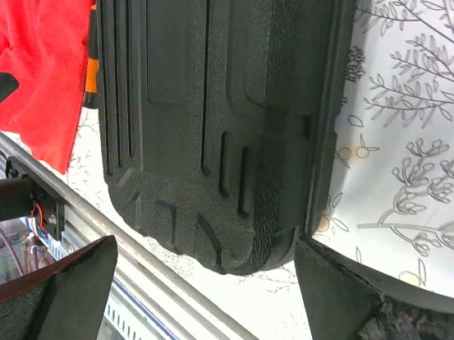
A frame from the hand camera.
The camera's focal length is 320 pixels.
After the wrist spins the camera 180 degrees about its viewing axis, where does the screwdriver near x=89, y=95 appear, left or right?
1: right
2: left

1

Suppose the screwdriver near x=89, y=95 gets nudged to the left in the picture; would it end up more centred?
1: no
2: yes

1

